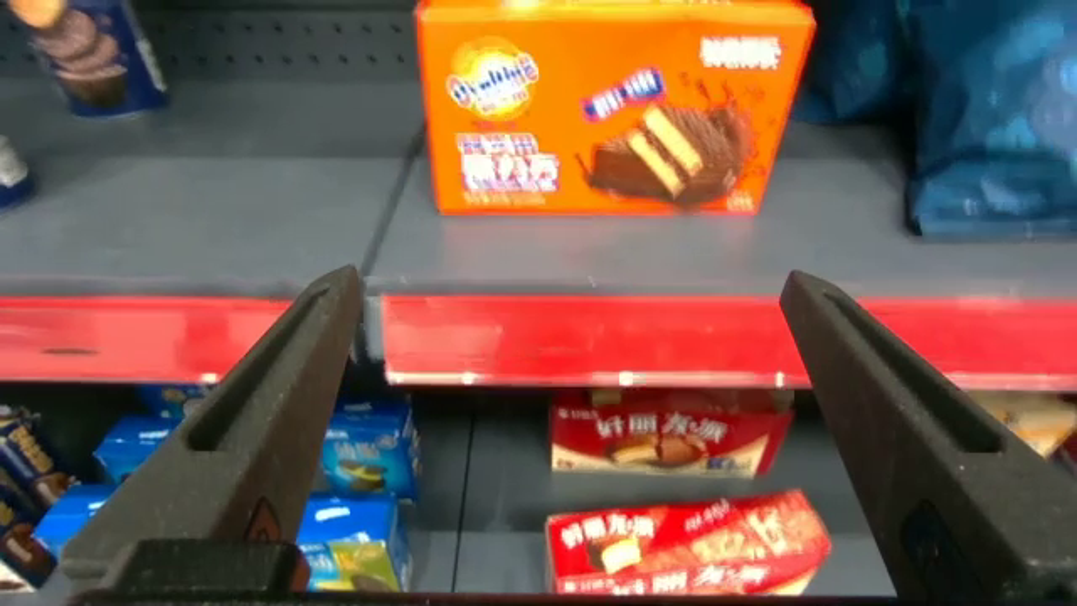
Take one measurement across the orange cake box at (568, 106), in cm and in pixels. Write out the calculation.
Real span ≈ 17.2 cm
Opposite edges: (426, 106), (790, 106)
Apparent span = 790 − 426 = 364 px
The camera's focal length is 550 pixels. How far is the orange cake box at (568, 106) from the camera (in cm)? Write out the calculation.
Distance = focal length × real span / apparent span = 550 × 17.2 / 364 = 26.0 cm
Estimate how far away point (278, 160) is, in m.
0.35
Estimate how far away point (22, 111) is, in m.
0.42
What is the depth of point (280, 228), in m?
0.29
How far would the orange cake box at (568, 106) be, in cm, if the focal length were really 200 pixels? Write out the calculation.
Distance = focal length × real span / apparent span = 200 × 17.2 / 364 = 9.5 cm
